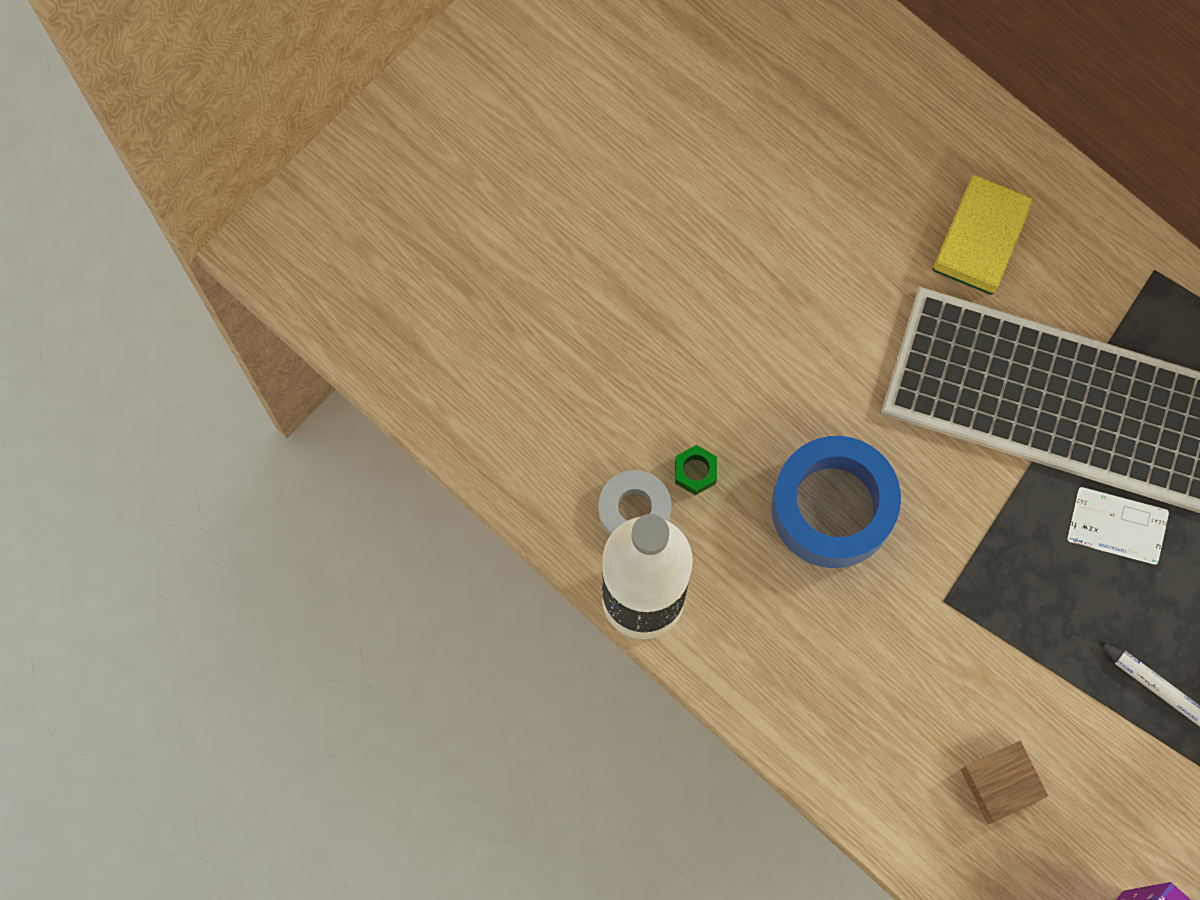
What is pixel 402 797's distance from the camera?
264.0 cm

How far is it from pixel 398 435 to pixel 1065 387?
63.1 cm

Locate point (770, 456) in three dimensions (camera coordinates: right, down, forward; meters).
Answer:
(0.161, 0.006, 2.036)

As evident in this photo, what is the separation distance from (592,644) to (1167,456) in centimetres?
89.1

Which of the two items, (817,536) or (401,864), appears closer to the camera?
(817,536)

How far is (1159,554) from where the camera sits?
2010 millimetres

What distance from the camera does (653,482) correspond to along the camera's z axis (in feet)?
6.595

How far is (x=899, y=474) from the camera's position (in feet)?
6.666

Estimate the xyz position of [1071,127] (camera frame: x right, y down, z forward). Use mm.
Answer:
(582, -398, 2665)

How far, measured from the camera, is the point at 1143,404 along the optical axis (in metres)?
2.029

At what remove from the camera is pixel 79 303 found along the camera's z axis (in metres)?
2.793

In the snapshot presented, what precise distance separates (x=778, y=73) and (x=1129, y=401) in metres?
0.469

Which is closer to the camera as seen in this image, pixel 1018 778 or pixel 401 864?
pixel 1018 778

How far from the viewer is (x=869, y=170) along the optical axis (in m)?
2.105

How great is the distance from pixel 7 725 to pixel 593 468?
101.2 cm

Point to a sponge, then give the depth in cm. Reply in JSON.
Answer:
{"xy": [983, 234], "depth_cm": 205.8}

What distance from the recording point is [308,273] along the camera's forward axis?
2.080 metres
